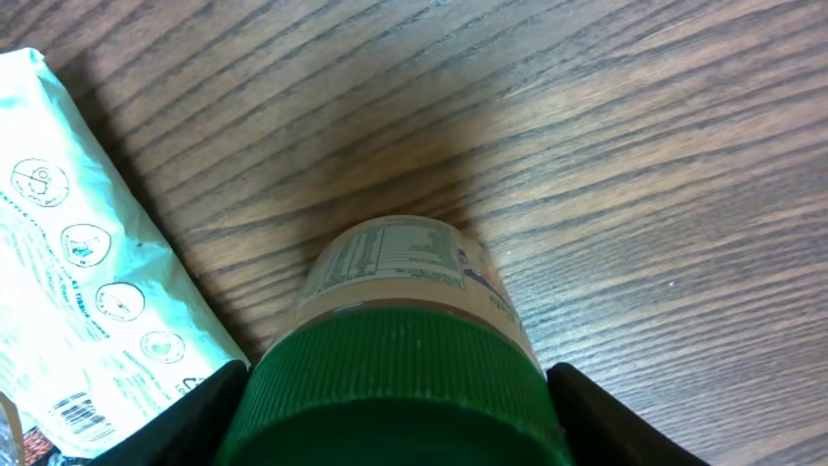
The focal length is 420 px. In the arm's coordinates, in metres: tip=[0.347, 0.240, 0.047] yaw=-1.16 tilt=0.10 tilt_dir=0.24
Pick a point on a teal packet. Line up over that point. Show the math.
Teal packet: pixel (117, 338)
Going straight down, the gripper lands at: (408, 282)
Gap right in the picture ≈ -0.087 m
Gap up in the picture ≈ -0.008 m
Picture right, in the arm's axes = (cos(yaw), sin(yaw)) = (cos(-1.16), sin(-1.16)) = (0.399, -0.917)
Picture up, in the arm's axes = (-sin(yaw), cos(yaw)) = (0.917, 0.399)
Move = gap right × picture right + gap up × picture up = -0.087 × (0.399, -0.917) + (-0.008) × (0.917, 0.399) = (-0.042, 0.077) m
Target = tip + move = (0.347, 0.240) + (-0.042, 0.077) = (0.305, 0.317) m
Length of the move = √((-0.042)² + 0.077²) = 0.088 m
Lined up before the move (within 0.02 m)? 0.088 ≥ 0.02, so no
